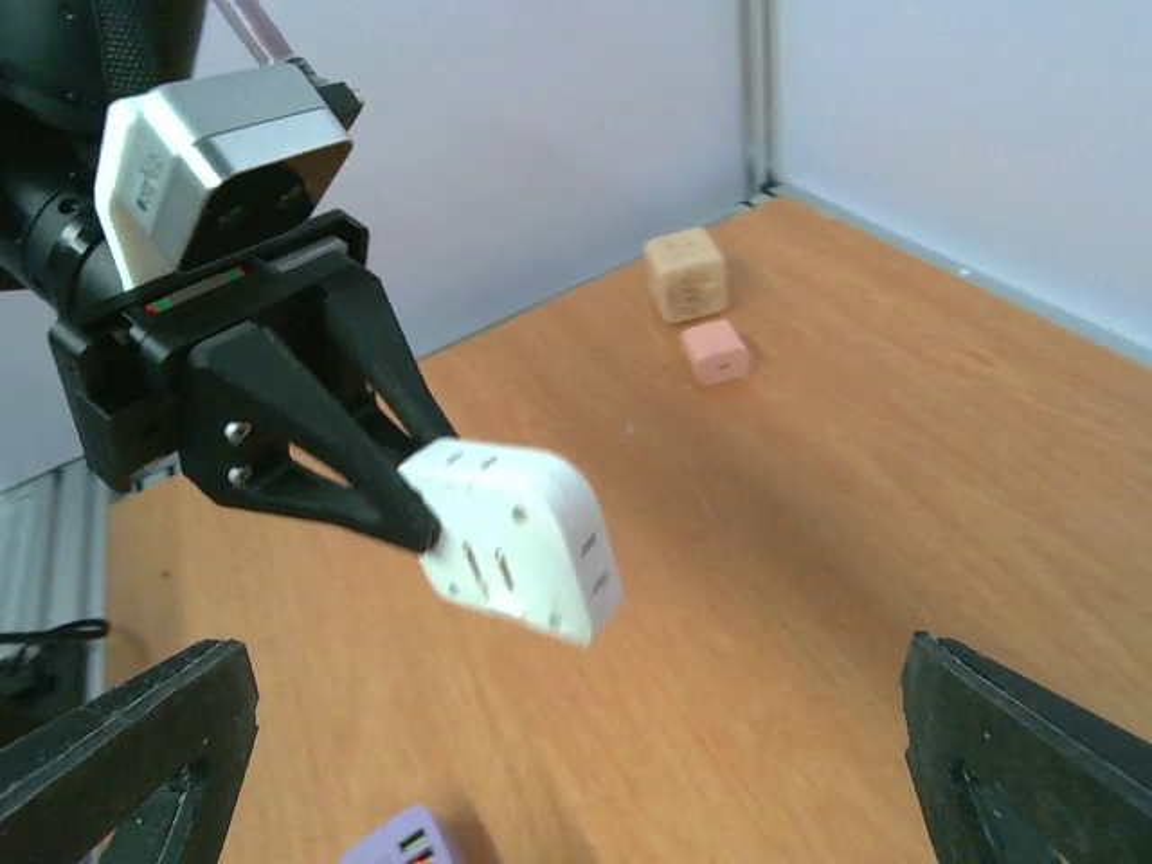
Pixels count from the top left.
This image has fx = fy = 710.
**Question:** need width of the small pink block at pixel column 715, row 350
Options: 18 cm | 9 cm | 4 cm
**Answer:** 4 cm

